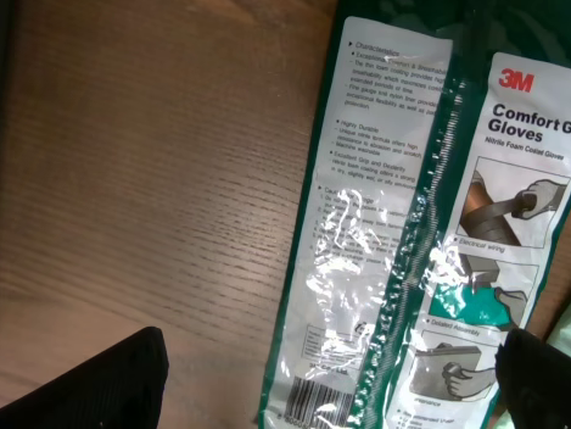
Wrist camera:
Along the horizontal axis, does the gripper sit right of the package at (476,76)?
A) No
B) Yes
A) No
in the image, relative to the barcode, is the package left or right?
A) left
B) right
B) right
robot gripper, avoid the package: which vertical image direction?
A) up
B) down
B) down
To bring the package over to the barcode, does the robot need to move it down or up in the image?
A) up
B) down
B) down
